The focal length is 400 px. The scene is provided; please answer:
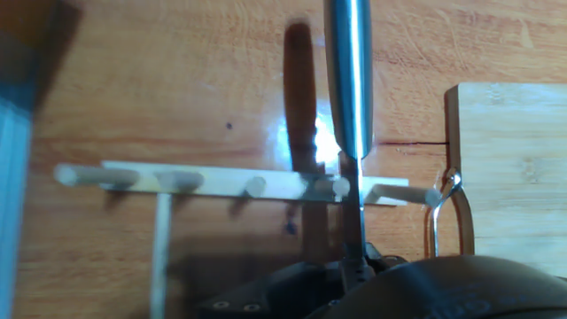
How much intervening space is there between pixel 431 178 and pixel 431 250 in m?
0.054

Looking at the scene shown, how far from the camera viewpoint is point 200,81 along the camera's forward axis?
0.297 meters

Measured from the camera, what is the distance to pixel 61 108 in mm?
289

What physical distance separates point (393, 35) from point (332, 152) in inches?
4.07

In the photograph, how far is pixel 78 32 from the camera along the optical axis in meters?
0.293

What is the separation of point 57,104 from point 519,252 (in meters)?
0.349

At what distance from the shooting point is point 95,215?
11.32 inches

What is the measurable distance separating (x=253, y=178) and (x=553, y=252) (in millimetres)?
223

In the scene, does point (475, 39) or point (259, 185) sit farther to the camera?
point (475, 39)

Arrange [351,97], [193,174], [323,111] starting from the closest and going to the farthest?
[351,97]
[193,174]
[323,111]

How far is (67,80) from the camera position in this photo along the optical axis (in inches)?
11.44

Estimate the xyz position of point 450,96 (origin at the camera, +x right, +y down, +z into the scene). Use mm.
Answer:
(121, -49, 302)

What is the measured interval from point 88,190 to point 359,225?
0.680 feet

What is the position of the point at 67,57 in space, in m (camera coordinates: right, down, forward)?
(-0.160, -0.075, 0.292)

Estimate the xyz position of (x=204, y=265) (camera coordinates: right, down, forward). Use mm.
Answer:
(-62, 75, 291)

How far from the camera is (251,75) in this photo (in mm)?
300

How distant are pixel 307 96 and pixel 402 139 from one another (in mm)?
79

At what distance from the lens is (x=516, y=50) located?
1.038 feet

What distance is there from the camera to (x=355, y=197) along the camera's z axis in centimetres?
18.0

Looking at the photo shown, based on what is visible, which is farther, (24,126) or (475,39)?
(475,39)

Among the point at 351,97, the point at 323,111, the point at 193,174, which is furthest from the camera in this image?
the point at 323,111

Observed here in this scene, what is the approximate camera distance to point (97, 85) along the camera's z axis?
0.958 feet

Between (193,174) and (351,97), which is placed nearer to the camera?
(351,97)
